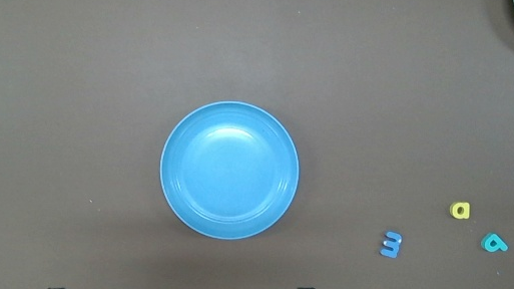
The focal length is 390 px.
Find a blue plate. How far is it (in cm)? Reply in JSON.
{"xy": [230, 171], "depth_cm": 57.1}
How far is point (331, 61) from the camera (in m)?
0.57
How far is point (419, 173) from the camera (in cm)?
57.3
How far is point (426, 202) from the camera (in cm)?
57.4
